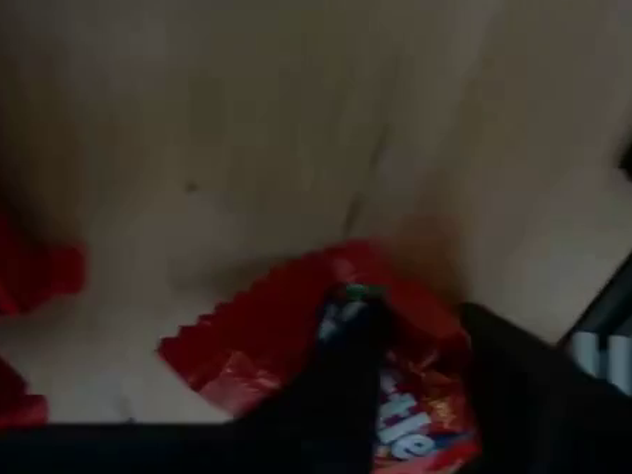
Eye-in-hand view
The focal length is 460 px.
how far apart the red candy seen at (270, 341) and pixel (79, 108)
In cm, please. 4.8 centimetres.
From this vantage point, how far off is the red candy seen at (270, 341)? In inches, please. 3.4 inches.
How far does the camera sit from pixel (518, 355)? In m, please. 0.072 metres.
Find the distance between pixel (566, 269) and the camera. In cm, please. 9.5 centimetres.
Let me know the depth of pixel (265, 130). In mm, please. 73 millimetres.
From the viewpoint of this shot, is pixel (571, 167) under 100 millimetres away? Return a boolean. True
